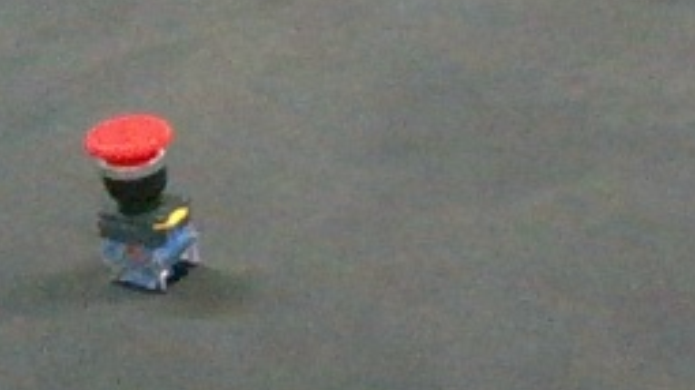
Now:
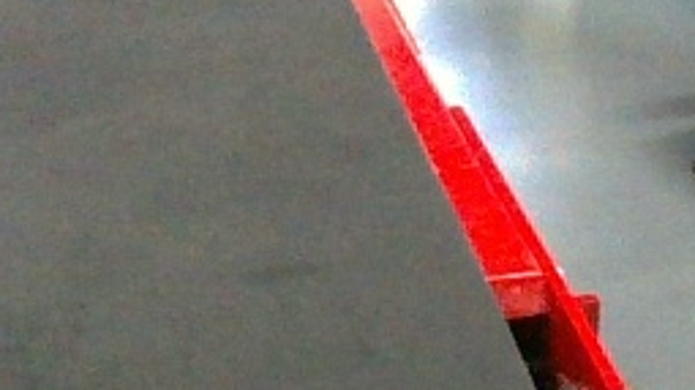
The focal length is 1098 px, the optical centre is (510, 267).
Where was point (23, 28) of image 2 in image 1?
[461, 60]
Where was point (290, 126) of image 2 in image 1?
out of view
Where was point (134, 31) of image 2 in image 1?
[581, 77]
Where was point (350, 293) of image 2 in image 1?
out of view
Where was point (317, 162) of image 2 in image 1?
out of view
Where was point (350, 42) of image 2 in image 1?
out of view
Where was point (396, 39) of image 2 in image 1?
out of view
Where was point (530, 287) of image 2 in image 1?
out of view
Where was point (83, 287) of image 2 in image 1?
out of view
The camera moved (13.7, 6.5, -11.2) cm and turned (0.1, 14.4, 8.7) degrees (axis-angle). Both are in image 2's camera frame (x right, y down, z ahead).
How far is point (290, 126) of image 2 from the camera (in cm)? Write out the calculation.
In image 1: out of view, so can't triangulate
Depth ≈ 72.4 cm
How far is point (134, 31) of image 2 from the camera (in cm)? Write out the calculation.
In image 1: (581, 77)
Lens distortion: small
Corrected for the turn = (581, 77) rotated by (-0.1, -14.4, -8.7) degrees = (273, 88)
Shift in x = 273 - 134 = 139 px
Pixels from centre = 273 - 510 = -237 px
Depth = (focal length * move right - pixels from centre * move ahead) / shift = (1098 * 13.7 - (-237) * (-11.2)) / 139 = (15042.6 - 2654.4) / 139 = 12388.2 / 139 = 89.1 cm
